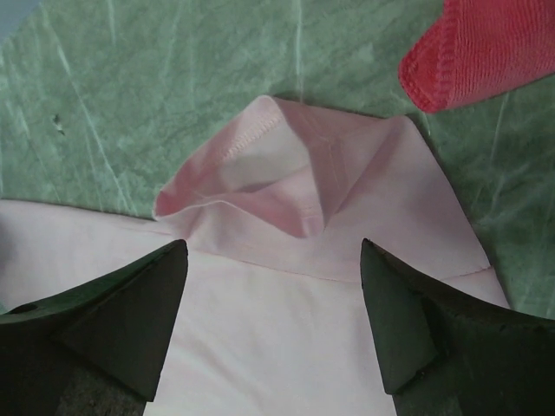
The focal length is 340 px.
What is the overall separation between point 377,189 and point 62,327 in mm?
144

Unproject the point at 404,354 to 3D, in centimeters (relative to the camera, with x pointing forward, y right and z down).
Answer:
(9.1, 3.2, 4.0)

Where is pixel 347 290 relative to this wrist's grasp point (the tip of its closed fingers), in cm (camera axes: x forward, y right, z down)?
(4.6, 4.1, 3.0)

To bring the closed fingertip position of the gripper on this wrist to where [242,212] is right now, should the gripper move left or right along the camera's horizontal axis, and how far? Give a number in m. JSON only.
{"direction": "left", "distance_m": 0.022}

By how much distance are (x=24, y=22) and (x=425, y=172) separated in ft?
1.135

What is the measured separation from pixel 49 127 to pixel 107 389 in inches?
12.08

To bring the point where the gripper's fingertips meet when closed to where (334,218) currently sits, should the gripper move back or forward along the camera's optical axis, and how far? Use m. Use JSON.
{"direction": "forward", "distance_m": 0.039}

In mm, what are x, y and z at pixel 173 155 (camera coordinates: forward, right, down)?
(239, -78, -36)

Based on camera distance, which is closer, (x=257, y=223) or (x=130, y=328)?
(x=130, y=328)

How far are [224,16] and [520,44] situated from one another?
0.486ft

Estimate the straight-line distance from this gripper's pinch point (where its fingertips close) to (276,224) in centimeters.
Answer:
3.9

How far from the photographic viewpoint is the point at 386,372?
0.108 meters

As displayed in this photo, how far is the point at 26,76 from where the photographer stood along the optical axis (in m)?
0.308

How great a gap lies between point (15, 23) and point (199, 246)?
26.3 centimetres

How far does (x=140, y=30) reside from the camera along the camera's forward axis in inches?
8.89

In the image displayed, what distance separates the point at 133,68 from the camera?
0.778ft

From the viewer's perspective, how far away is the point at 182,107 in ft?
0.734

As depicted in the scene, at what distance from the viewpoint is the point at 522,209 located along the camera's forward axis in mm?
144

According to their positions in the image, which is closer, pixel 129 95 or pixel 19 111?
pixel 129 95

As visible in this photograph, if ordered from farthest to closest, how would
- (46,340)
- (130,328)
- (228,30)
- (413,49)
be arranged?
(228,30), (413,49), (130,328), (46,340)

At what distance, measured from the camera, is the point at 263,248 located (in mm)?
218

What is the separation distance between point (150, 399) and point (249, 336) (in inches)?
5.52

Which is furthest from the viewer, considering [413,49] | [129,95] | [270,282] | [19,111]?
[19,111]

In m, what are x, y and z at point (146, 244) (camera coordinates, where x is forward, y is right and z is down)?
(0.278, -0.113, 0.032)

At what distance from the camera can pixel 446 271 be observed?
0.545 feet

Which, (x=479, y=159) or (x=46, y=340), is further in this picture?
(x=479, y=159)

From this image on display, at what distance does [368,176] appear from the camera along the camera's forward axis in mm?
174
